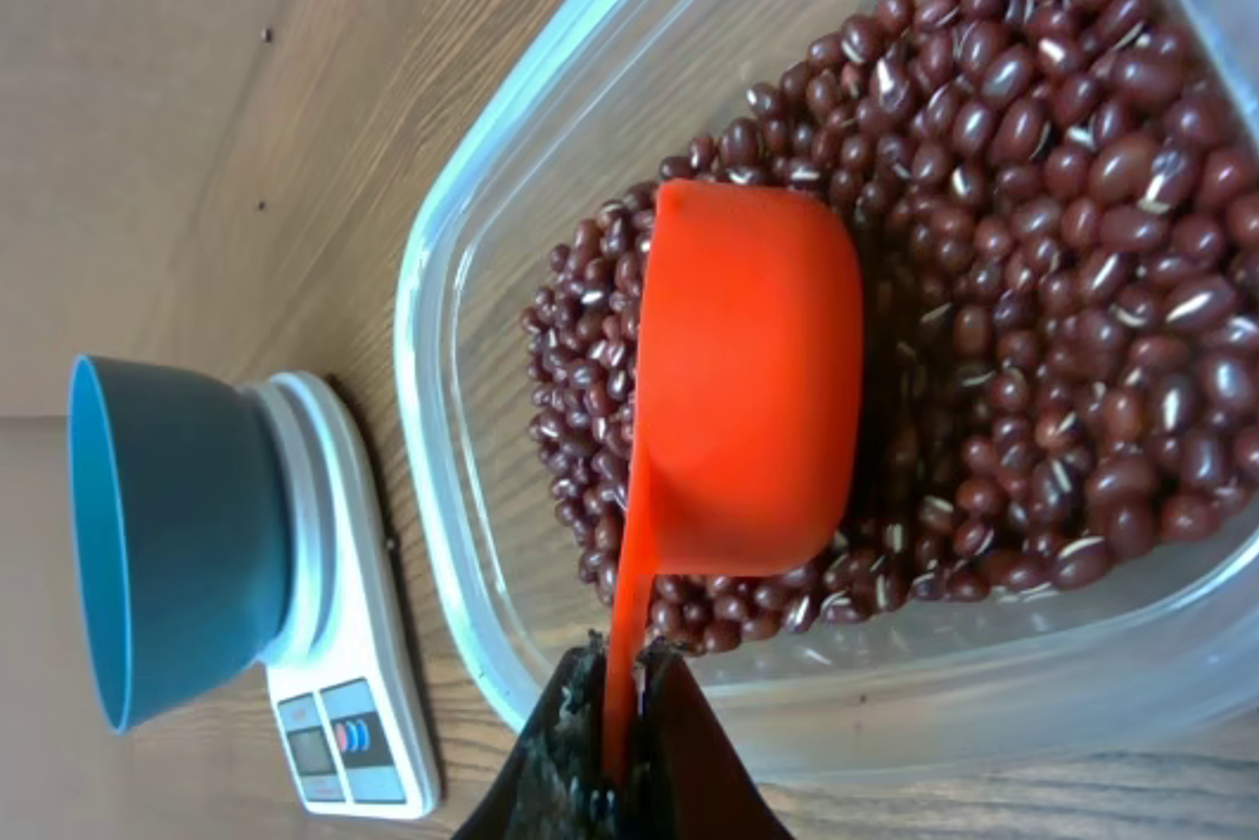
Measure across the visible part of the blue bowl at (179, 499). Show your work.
True size ~ 13.8 cm
Edge pixels: (165, 367), (197, 693)
Apparent size = sqrt((197 - 165)**2 + (693 - 367)**2) = 328 px
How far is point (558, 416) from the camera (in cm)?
17.6
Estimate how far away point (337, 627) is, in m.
0.35
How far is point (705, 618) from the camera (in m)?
0.15
